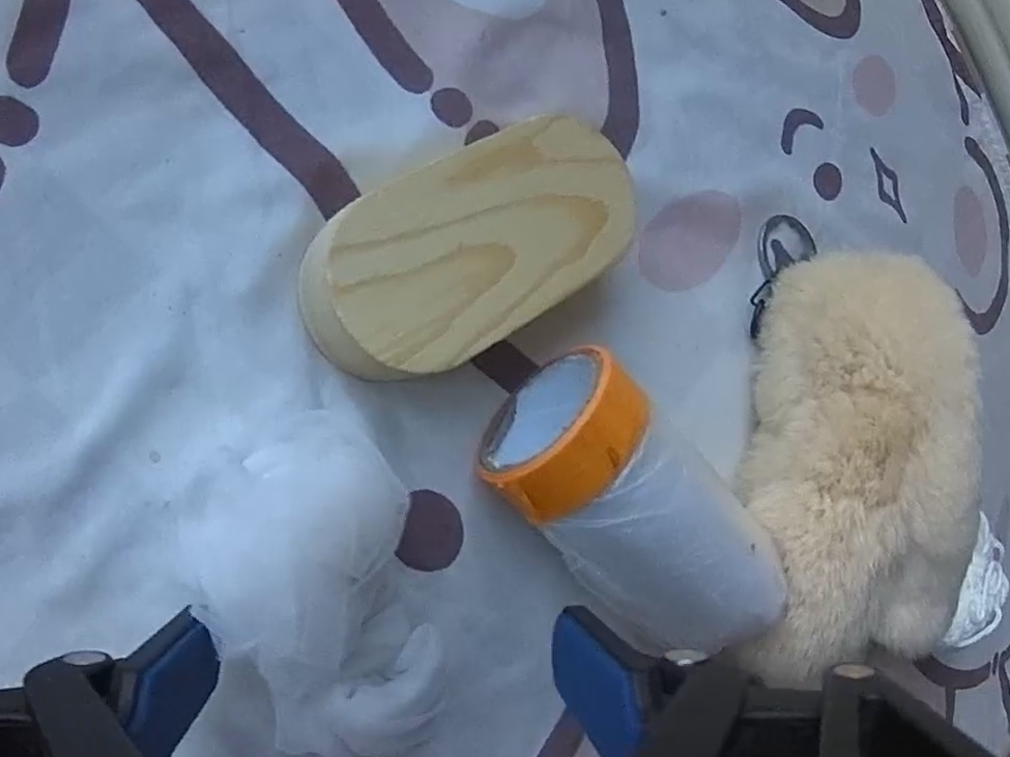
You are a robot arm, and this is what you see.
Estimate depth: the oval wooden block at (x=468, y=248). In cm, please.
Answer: around 18.0 cm
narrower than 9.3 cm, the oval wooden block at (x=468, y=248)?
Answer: yes
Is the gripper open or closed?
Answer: Open
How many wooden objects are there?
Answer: Just one
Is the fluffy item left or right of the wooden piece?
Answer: Right
